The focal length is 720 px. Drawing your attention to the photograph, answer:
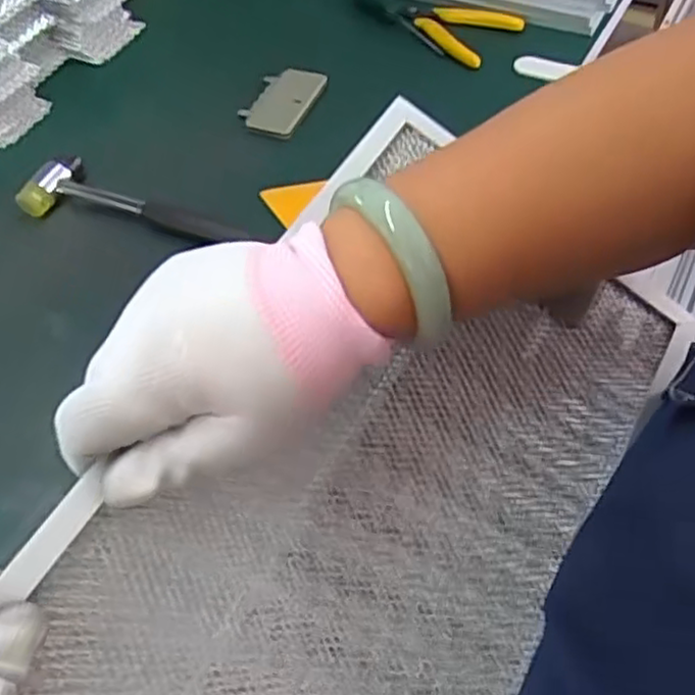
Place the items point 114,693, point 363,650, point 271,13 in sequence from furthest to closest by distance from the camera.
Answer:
point 271,13, point 363,650, point 114,693

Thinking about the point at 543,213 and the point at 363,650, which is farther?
the point at 363,650

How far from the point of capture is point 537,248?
10.61 inches

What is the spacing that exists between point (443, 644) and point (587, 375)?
0.153 m

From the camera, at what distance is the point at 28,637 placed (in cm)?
23.9

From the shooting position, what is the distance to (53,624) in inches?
10.09

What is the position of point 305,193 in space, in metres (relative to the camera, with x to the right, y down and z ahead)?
(-0.031, -0.120, 0.570)

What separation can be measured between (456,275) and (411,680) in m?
0.170

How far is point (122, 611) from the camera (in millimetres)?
270

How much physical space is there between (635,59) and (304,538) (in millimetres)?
235

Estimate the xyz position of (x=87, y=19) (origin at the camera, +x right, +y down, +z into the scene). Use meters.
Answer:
(-0.238, -0.302, 0.688)

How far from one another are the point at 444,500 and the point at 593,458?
82mm

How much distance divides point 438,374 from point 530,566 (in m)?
0.098

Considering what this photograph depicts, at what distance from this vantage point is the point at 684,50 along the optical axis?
10.69 inches

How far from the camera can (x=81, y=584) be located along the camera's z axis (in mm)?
263

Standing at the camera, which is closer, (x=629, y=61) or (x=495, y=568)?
(x=629, y=61)

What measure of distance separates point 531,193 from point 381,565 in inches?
6.60

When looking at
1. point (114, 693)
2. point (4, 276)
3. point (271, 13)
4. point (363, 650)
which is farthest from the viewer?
point (271, 13)

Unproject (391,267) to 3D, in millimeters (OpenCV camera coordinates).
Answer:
(17, -28, 260)

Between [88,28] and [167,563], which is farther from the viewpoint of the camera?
[88,28]

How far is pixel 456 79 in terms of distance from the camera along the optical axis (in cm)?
67.1

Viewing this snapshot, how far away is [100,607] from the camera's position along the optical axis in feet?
0.871

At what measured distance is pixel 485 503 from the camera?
0.329 meters
